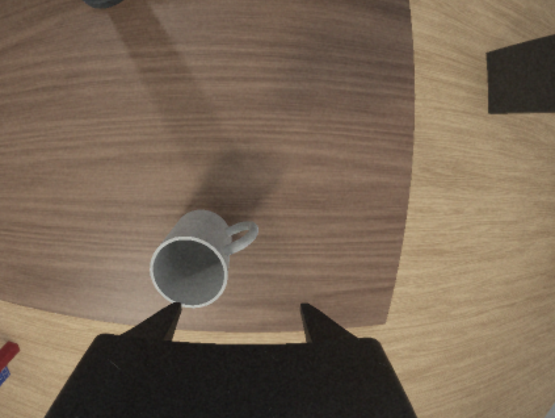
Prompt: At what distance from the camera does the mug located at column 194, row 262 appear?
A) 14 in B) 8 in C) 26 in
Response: A

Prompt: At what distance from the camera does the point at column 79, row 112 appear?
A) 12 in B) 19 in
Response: A

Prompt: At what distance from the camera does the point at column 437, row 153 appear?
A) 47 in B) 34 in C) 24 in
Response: A

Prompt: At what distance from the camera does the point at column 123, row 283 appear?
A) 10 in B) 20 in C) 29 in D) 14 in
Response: D

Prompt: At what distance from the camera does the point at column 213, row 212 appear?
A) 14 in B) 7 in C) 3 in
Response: A

